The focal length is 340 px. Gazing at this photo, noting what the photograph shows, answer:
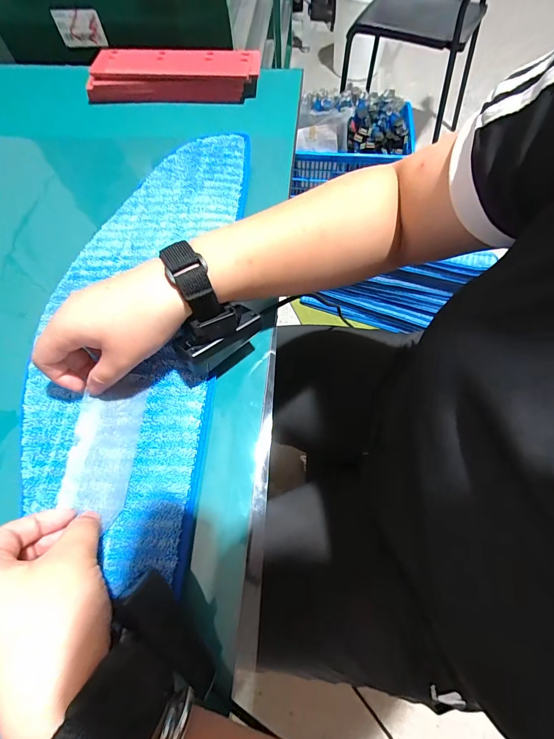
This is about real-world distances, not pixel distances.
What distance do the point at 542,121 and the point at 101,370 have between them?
1.007 ft

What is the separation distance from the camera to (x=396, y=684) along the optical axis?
353 mm

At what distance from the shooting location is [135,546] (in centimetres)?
23.8

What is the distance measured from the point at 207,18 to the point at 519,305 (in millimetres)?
708

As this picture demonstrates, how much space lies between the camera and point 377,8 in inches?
55.59

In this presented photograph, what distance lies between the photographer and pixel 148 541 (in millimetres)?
240

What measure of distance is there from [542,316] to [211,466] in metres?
0.239

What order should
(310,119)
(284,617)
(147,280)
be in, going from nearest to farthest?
(147,280) → (284,617) → (310,119)

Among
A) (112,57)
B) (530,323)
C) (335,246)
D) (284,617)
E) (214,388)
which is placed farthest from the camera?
(112,57)

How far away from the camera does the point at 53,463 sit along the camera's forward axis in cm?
26.5

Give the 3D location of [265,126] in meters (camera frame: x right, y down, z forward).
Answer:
(-0.018, -0.383, 0.544)

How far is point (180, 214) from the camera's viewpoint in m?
0.377

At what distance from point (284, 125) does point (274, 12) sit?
89.4 cm

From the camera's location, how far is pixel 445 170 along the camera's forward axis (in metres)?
0.238

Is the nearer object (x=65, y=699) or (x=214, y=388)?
(x=65, y=699)

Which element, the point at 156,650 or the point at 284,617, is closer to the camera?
the point at 156,650

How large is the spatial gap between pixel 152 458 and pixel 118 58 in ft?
1.879

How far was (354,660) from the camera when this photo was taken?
0.359 meters

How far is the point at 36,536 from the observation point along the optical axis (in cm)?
22.5

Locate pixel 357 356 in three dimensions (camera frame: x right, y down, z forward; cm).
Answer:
(10.7, -1.8, 45.6)

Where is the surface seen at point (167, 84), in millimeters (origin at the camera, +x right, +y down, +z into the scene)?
(-153, -401, 485)

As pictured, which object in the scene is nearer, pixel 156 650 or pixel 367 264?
pixel 156 650

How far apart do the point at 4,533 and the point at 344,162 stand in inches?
55.87
